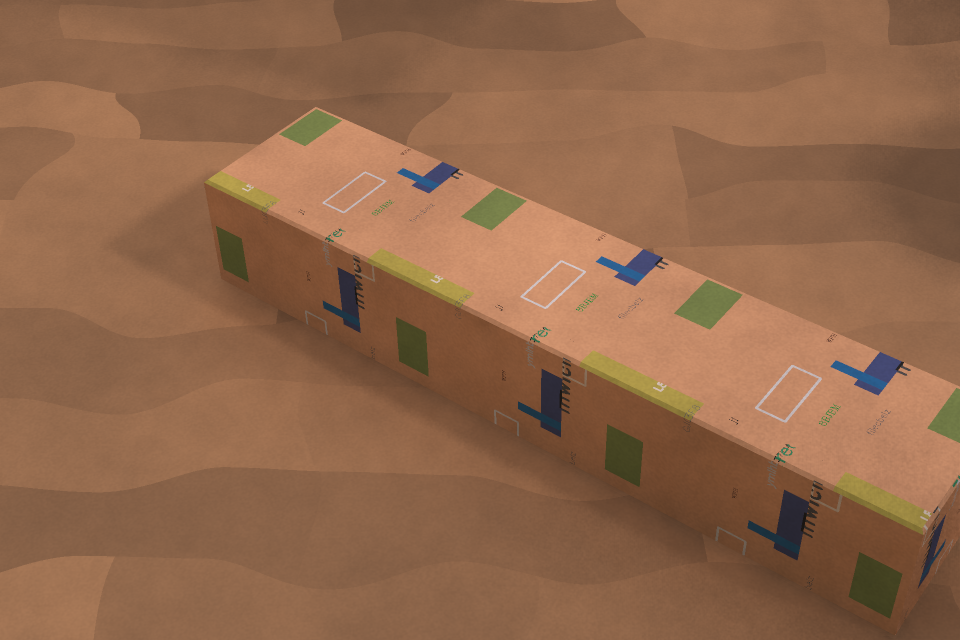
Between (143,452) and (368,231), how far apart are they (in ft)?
0.255

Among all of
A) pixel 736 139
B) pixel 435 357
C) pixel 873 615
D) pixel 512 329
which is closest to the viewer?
pixel 873 615

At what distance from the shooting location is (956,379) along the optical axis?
1.209ft

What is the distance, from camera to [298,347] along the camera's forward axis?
0.382 meters

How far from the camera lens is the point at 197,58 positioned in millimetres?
491

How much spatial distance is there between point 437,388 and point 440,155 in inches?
4.14

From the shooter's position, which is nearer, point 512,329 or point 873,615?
point 873,615

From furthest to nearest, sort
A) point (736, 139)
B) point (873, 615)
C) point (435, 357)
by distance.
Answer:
point (736, 139) → point (435, 357) → point (873, 615)

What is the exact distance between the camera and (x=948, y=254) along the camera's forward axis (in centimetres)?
40.6

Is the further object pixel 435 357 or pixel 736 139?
pixel 736 139

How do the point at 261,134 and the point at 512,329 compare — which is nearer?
the point at 512,329

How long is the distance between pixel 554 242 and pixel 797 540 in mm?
95

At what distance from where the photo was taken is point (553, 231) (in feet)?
1.184

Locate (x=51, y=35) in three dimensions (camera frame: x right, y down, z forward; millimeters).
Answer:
(-149, -99, 504)

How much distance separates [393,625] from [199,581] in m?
0.046

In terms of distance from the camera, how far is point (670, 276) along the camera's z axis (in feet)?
1.139

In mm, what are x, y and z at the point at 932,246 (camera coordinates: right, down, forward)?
(128, -21, 409)

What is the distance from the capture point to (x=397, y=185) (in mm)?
377

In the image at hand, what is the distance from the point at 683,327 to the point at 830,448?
0.154 ft

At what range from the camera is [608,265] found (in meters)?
0.351

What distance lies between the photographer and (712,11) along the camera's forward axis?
0.508m

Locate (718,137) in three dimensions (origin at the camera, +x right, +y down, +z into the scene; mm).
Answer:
(74, -57, 451)

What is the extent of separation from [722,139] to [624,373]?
0.494ft
